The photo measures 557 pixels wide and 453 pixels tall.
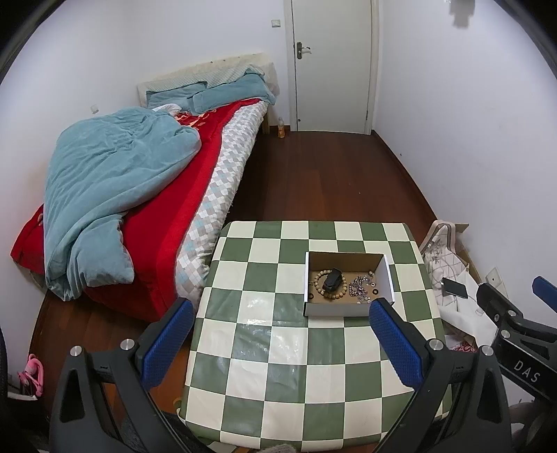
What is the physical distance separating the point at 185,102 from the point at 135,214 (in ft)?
5.57

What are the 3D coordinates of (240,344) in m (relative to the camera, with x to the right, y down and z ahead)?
(-0.083, 0.223, 0.395)

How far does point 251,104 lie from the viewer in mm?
1502

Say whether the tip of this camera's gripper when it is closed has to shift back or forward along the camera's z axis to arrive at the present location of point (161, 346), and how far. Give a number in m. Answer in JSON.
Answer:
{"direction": "back", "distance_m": 0.057}

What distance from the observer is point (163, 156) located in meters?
0.71

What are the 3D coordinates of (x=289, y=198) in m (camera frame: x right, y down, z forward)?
(0.063, -0.254, 1.415)

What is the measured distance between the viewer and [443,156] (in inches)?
38.07

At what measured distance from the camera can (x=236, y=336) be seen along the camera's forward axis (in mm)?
406

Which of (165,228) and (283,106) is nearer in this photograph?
(165,228)

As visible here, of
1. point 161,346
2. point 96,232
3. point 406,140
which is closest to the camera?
point 161,346

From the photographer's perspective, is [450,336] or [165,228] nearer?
[165,228]

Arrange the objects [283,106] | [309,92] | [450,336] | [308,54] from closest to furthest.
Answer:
[450,336], [308,54], [309,92], [283,106]

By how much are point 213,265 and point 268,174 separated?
48.33 inches

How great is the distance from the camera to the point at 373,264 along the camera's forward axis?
0.47m

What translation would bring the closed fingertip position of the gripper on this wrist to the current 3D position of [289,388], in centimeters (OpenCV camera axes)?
(1.8, 25.3, 19.9)

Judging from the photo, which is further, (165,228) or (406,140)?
(406,140)

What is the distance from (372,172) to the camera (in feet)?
5.31

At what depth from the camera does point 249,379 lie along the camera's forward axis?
344 mm

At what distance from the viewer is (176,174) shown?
735mm

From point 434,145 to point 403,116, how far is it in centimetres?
53.0

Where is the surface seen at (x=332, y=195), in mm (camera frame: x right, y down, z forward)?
(359, -276, 1413)

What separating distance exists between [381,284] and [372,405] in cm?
27.1

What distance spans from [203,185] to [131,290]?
0.44 meters

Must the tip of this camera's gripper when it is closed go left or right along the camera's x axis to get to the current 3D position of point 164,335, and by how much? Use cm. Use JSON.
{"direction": "left", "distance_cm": 5.2}

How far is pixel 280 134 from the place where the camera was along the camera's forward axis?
2.11m

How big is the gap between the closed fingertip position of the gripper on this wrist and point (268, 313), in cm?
33.9

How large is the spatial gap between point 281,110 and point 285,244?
80.00 inches
